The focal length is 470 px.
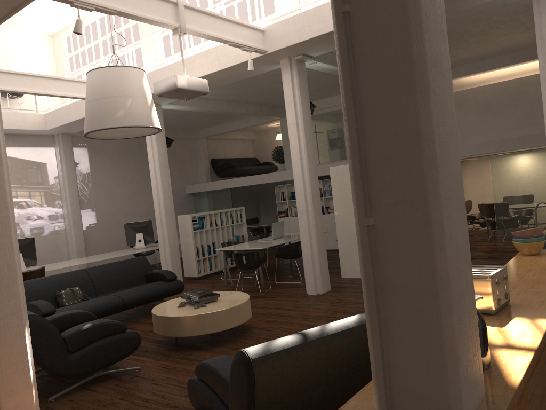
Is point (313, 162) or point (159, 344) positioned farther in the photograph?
point (313, 162)

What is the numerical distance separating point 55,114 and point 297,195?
8699mm

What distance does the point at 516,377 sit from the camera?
2.40 metres

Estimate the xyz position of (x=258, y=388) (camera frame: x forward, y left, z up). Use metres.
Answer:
(3.36, 0.10, -1.31)

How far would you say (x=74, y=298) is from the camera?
917cm

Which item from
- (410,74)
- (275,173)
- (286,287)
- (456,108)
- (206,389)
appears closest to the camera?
(410,74)

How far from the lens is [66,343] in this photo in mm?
5926

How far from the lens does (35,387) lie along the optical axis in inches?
210

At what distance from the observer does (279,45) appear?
913 centimetres

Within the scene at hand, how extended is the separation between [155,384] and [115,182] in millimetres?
12743

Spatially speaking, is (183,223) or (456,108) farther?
(456,108)

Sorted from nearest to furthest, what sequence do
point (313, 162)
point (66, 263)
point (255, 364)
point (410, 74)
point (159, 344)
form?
1. point (410, 74)
2. point (255, 364)
3. point (159, 344)
4. point (313, 162)
5. point (66, 263)

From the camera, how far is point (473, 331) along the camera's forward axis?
2183 mm

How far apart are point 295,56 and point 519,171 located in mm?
7162

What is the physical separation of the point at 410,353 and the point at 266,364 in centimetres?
156

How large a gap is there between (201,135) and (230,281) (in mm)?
9542

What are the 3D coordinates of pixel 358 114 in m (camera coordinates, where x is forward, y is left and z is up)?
(2.10, -0.38, 0.40)

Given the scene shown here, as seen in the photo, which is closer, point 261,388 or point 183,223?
point 261,388

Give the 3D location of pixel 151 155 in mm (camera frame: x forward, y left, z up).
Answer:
(12799, 3283, 1335)

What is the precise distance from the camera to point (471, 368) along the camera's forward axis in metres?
2.11

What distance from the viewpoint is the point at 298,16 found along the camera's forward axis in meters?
8.80

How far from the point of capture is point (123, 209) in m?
17.8

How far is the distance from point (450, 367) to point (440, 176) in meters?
0.80
